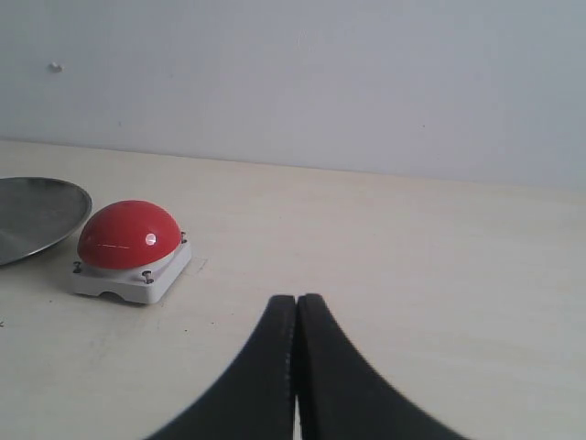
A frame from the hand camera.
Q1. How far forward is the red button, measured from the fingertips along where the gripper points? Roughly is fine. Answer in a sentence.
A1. Measured along the approach axis, the fingertips are short of the red button by 261 millimetres.

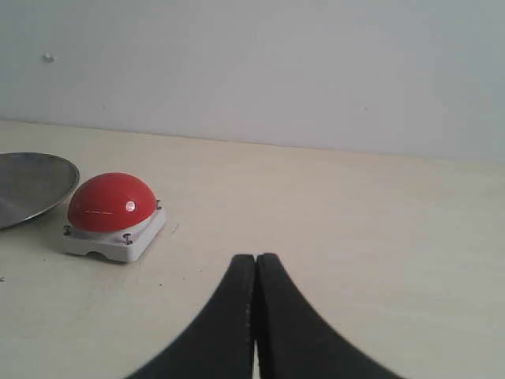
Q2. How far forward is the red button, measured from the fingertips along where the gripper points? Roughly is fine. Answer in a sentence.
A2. Measured along the approach axis, the fingertips are short of the red button by 261 millimetres.

